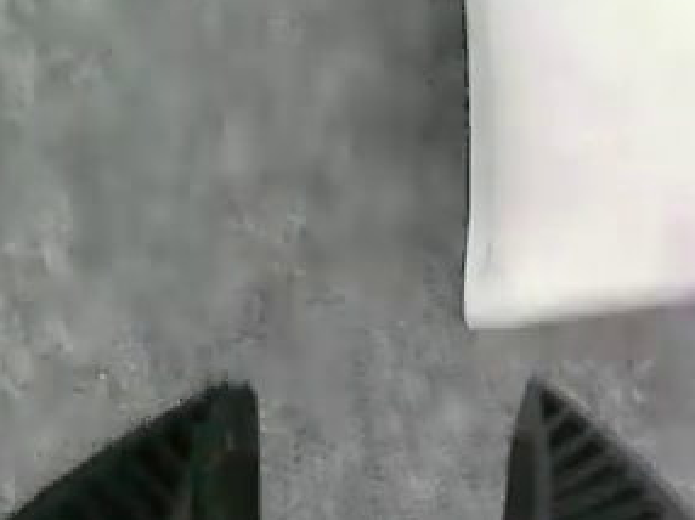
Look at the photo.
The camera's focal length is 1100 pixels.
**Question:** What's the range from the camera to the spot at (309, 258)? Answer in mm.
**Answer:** 174 mm, roughly.

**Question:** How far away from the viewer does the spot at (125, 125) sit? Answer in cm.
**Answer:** It's 16.4 cm away.

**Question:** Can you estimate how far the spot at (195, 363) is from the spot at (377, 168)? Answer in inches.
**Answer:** Approximately 1.7 in.

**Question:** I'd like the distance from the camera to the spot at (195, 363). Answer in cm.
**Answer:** 17.9 cm or so.

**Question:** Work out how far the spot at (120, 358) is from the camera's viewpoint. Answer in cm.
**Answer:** It's 17.8 cm away.

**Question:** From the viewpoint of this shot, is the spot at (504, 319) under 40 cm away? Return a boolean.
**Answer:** true

